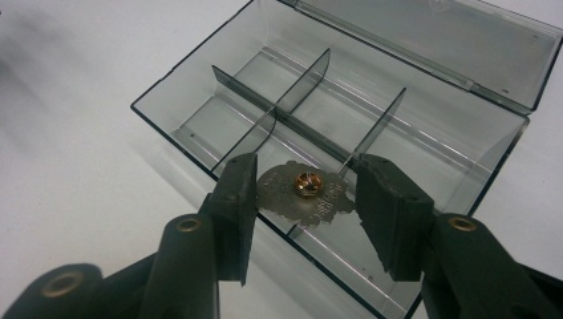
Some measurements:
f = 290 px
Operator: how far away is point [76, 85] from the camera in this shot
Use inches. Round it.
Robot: ~10 inches
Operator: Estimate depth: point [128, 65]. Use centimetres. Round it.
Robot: ~25 centimetres
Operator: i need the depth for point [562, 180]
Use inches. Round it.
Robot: ~7 inches
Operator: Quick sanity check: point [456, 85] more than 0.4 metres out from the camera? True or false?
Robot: False
